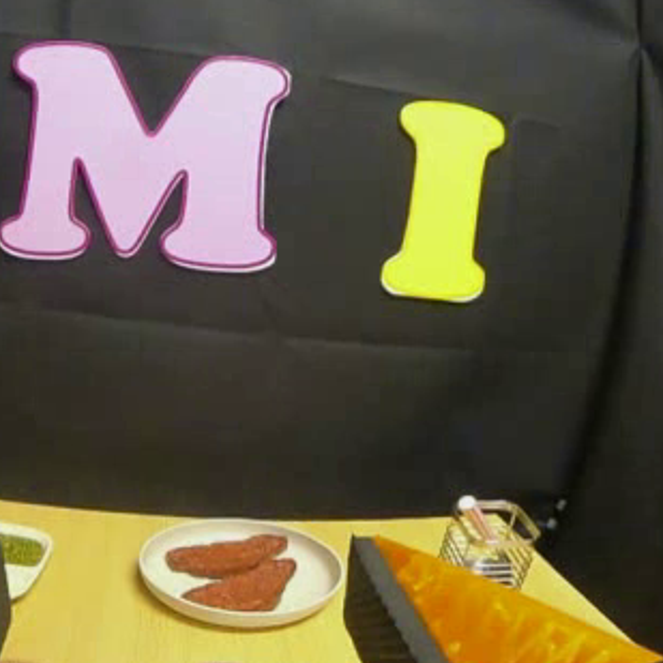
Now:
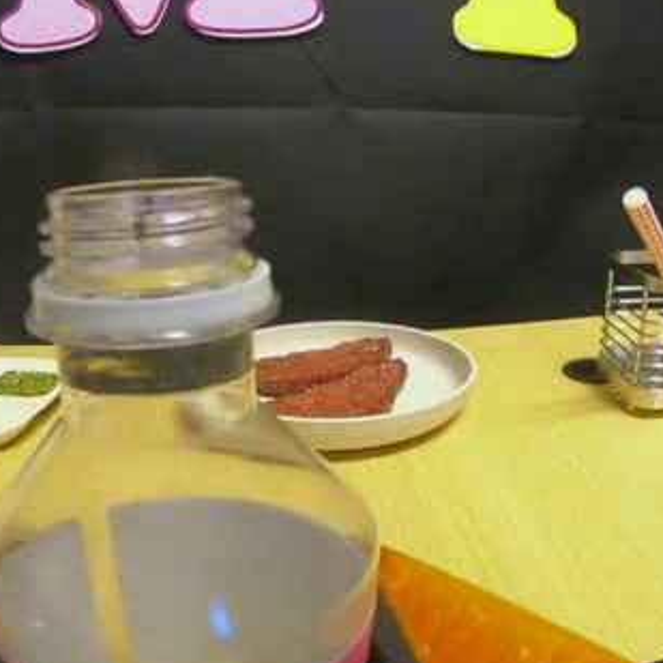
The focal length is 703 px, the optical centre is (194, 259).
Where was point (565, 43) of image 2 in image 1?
[472, 290]
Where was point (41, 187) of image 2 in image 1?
[18, 369]
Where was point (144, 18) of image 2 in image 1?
[126, 243]
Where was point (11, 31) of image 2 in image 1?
[11, 236]
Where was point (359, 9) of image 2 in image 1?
[307, 250]
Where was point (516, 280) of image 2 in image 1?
[393, 473]
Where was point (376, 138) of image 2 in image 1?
[299, 359]
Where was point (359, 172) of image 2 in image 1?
[281, 385]
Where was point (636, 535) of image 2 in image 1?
out of view
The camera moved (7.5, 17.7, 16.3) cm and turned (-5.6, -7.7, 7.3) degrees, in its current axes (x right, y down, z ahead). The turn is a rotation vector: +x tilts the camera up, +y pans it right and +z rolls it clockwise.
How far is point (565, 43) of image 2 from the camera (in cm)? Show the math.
Match in image 1: (472, 290)
Lens distortion: too large to triangulate
Estimated depth ≈ 67.1 cm
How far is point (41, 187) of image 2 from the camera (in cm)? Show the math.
Match in image 1: (18, 369)
Lens distortion: too large to triangulate
Estimated depth ≈ 71.8 cm
